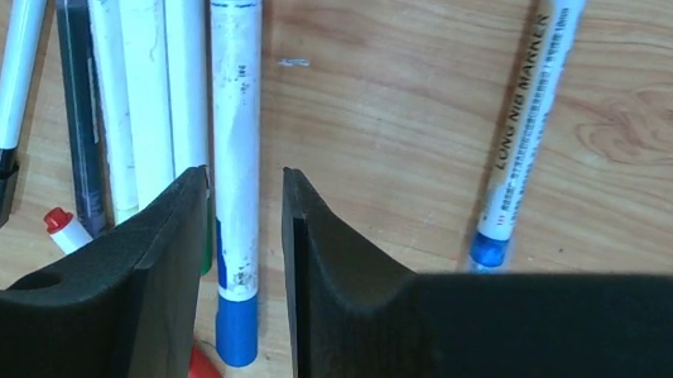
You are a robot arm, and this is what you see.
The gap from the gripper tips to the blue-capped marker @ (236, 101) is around 3.0 cm.
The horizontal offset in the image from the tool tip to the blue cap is 0.5 cm to the left.
